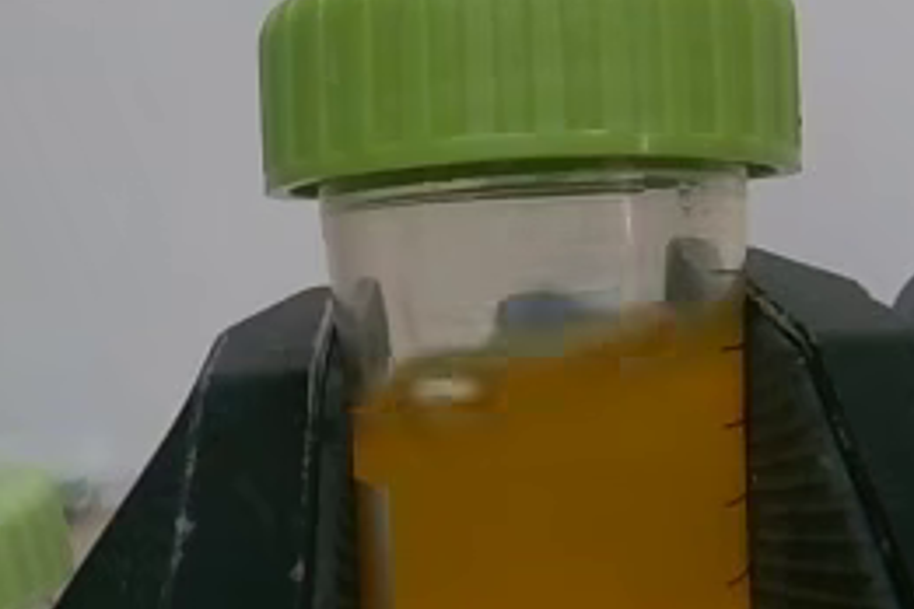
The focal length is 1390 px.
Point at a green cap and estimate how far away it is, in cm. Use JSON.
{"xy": [492, 54], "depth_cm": 7.3}
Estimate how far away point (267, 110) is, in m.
0.085
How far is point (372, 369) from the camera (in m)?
0.082
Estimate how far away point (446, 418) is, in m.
0.079
